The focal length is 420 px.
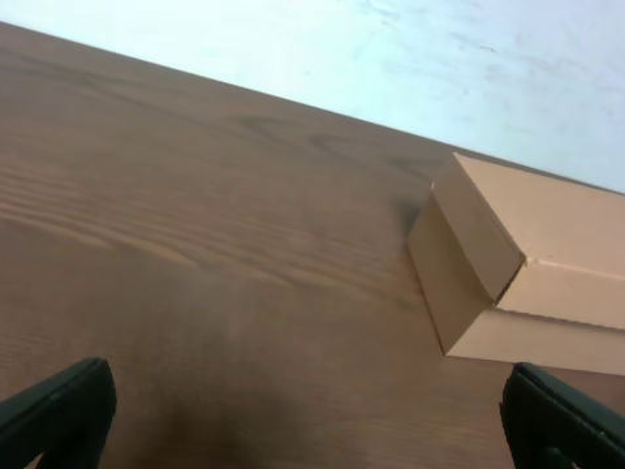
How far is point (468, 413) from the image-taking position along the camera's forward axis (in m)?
0.286

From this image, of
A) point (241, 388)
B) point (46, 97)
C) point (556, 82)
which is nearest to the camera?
point (241, 388)

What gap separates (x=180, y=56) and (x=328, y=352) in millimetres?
451

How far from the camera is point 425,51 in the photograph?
0.550m

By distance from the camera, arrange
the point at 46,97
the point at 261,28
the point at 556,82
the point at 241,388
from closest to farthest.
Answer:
the point at 241,388 → the point at 46,97 → the point at 261,28 → the point at 556,82

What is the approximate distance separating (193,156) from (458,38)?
37.1 cm

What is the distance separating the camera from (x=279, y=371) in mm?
268

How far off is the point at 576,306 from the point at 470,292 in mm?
64

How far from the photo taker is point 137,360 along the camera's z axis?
0.811 feet

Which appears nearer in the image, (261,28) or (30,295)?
(30,295)

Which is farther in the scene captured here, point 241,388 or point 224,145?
point 224,145

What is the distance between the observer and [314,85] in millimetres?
579

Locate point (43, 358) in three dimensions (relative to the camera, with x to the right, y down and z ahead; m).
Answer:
(-0.150, 0.069, 0.231)

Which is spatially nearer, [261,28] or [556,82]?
[261,28]

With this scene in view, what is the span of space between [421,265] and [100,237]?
263 mm

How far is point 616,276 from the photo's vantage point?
0.868 feet

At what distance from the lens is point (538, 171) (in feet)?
2.141

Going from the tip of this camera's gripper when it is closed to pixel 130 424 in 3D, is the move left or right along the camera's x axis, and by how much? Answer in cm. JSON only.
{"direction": "left", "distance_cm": 9.3}

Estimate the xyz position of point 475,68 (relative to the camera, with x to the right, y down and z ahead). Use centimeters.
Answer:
(21.8, -22.1, 56.4)

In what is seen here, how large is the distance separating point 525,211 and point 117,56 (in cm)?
51.7

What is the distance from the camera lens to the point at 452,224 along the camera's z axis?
0.328 metres

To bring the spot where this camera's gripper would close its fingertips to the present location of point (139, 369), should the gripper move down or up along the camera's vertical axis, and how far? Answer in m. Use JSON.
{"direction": "down", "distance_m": 0.044}

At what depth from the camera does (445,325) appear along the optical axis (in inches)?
12.70

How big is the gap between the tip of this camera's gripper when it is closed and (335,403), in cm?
18.3

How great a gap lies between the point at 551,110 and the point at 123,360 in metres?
0.625

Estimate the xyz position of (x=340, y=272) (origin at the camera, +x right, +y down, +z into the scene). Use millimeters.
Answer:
(23, 32, 355)

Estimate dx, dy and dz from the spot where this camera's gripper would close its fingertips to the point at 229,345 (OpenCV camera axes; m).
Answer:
(-0.051, 0.038, 0.177)
